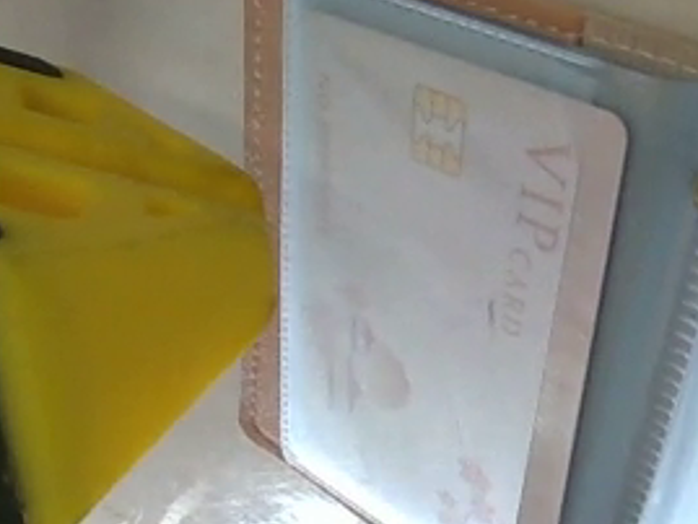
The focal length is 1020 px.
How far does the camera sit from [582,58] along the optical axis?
0.399 ft

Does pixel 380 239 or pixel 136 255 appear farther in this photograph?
pixel 380 239

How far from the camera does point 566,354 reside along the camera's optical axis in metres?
0.136

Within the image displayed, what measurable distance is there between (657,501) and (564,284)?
0.032m

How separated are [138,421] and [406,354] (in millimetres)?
54

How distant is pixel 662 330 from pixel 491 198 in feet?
0.093

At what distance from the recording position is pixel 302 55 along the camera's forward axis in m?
0.154

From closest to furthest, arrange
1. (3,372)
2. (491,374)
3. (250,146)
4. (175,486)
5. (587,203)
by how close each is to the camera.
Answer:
(3,372) → (587,203) → (491,374) → (250,146) → (175,486)

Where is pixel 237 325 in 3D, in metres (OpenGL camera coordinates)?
(-0.013, -0.008, -0.125)

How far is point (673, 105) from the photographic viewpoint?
0.115m

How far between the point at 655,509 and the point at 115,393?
0.073 meters

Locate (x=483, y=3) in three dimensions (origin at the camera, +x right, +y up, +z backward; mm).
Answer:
(18, 34, -132)

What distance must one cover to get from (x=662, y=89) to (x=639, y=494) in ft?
0.182

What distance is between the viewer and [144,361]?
4.44 inches

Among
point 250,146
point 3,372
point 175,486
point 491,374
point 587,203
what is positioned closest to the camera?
point 3,372

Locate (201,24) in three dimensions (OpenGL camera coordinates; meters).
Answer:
(-0.025, 0.041, -0.179)

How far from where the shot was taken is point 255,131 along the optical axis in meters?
0.175

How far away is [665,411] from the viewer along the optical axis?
128 millimetres

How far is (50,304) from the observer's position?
0.100 meters

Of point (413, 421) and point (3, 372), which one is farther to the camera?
point (413, 421)

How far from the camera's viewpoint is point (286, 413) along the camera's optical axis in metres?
0.192

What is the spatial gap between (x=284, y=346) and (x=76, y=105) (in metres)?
0.065
